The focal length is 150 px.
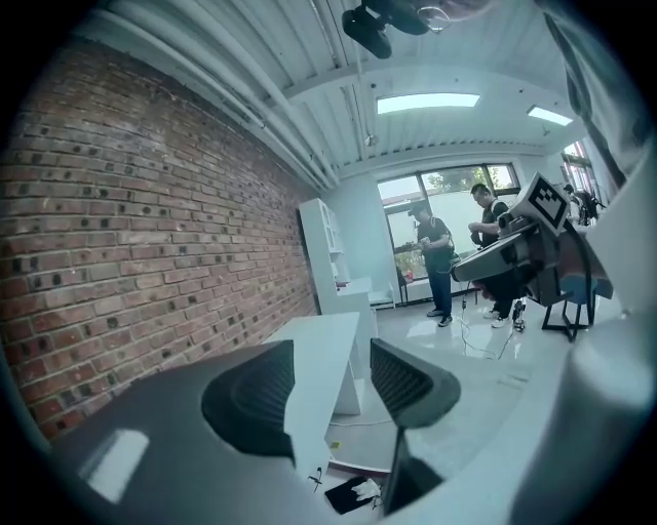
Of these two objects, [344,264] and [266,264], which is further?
[344,264]

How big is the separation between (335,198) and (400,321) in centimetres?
243.6

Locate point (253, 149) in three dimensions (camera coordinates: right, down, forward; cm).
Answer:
(-68.7, -103.9, 112.4)

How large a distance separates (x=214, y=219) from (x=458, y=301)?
3.323 metres

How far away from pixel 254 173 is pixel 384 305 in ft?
5.839

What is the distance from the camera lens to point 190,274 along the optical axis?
57.5 centimetres

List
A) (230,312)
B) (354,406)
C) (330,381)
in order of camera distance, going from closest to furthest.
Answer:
(330,381), (230,312), (354,406)

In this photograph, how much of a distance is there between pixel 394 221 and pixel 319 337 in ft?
8.933

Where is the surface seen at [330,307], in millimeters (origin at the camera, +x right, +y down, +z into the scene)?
(7, 489, 1729)

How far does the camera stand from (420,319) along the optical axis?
2078 mm

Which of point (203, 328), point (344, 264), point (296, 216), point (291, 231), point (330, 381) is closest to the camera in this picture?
point (330, 381)

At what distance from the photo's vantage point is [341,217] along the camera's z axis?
2803 millimetres

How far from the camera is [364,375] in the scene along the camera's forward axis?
1.274m

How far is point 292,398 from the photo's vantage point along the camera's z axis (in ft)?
1.454

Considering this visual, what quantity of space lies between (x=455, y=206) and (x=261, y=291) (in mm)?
3591

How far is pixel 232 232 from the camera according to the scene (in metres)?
0.861

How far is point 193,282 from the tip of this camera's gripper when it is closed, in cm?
79.3

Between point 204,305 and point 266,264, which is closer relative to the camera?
point 204,305

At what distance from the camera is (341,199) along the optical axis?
2.783 meters

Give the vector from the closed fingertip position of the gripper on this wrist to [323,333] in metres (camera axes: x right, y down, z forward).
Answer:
(-0.043, 0.385, 0.818)

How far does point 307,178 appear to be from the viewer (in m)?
2.282

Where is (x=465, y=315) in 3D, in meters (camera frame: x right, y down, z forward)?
(1.923, 0.723, 1.722)

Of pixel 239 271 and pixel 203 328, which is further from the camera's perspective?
pixel 239 271

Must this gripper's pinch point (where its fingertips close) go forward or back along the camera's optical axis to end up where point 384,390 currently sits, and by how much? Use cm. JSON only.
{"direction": "back", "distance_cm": 3.5}

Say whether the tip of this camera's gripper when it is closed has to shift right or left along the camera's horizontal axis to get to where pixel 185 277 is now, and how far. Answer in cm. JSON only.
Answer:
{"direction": "left", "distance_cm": 65.3}

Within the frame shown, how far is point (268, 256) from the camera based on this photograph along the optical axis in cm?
116.2

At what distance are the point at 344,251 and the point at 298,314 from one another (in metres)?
1.635
